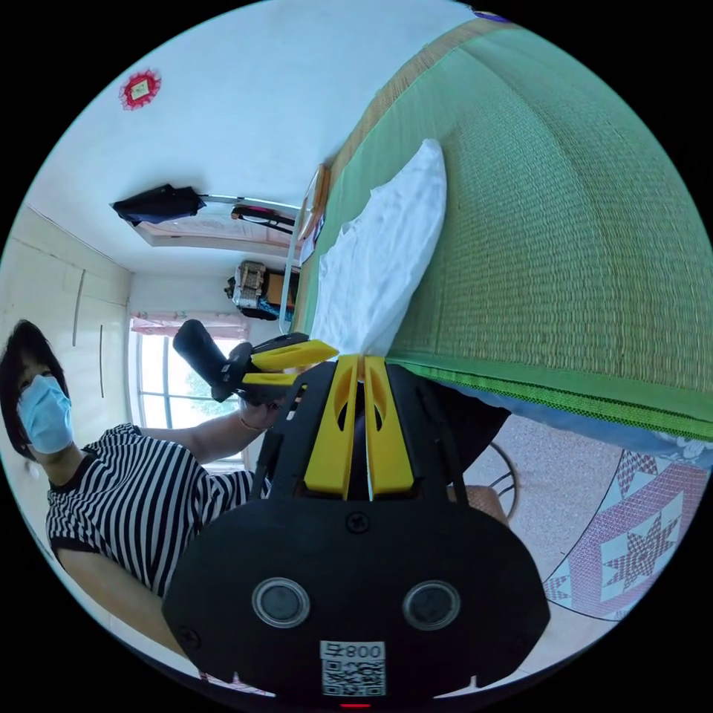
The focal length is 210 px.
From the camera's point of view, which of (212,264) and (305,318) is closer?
(305,318)

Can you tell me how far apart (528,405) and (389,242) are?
400mm

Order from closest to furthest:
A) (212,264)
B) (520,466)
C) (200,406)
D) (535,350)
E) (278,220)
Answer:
1. (535,350)
2. (520,466)
3. (278,220)
4. (212,264)
5. (200,406)

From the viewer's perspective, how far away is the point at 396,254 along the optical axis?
380mm

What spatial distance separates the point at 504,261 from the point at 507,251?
0.52 inches

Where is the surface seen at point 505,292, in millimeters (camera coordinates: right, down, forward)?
(167, -80, 199)

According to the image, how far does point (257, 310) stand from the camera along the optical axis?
3289mm

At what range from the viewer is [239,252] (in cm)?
235.8

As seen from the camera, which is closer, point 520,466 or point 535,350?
point 535,350

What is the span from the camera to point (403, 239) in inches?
14.31

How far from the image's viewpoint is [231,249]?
226.3 cm

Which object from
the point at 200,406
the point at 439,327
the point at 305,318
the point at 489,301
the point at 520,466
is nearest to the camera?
the point at 489,301

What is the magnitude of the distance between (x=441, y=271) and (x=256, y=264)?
3.234 meters

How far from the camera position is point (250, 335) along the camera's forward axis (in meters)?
3.515

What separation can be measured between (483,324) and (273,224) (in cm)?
210.9

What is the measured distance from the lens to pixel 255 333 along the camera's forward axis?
11.639 feet

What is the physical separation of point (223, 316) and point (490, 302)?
13.350 feet

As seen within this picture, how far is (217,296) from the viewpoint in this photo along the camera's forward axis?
310.7 centimetres

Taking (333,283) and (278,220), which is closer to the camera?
(333,283)

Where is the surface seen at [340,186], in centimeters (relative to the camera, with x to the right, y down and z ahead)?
(-10.5, -89.6, 84.4)

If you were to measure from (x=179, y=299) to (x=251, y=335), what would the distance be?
60.92 inches

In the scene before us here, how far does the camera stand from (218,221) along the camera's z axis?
1.645 m

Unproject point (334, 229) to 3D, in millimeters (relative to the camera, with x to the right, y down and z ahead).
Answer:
(-123, -616, 857)
